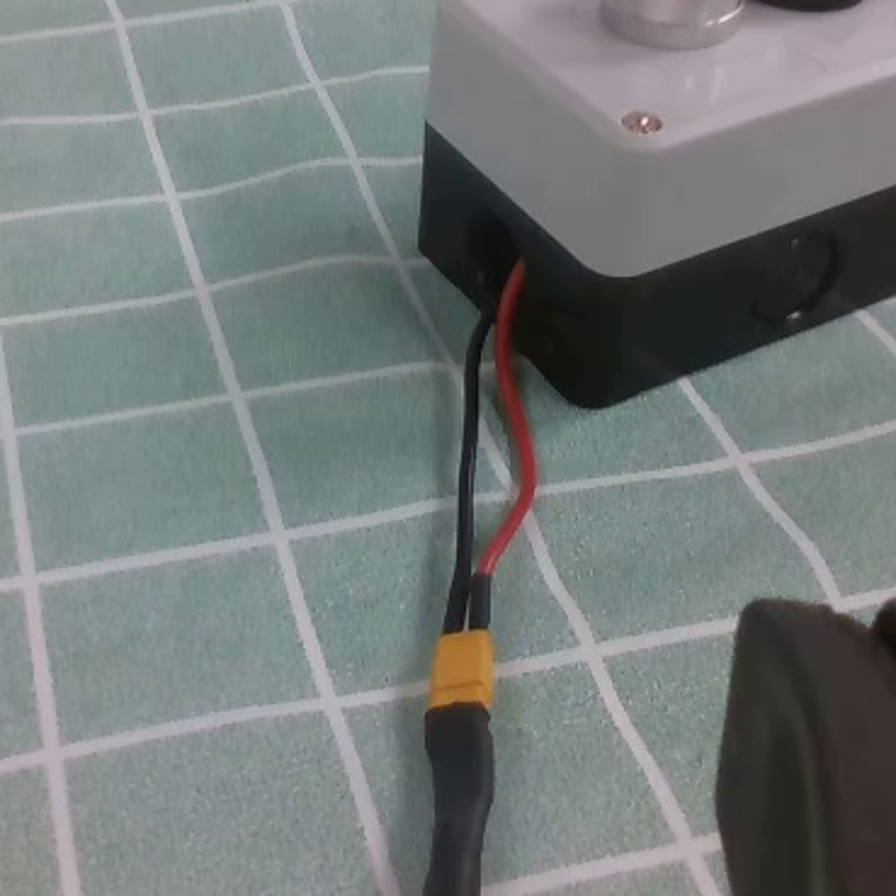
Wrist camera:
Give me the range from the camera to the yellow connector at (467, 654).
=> Depth: 25.3 centimeters.
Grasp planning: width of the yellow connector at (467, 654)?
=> Approximately 1.0 centimeters.
